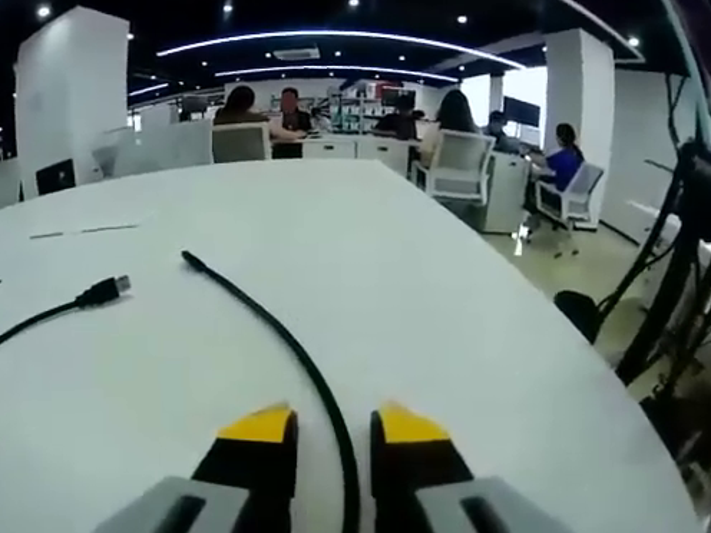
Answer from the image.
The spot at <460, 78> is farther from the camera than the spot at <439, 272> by 5191 mm.
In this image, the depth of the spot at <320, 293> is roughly 224 mm.
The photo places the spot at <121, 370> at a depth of 130 mm.
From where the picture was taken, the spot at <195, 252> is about 274 mm away.
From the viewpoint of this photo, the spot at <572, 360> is 157 mm away.
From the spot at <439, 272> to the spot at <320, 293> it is 107 mm.
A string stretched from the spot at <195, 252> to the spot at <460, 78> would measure 7109 mm.
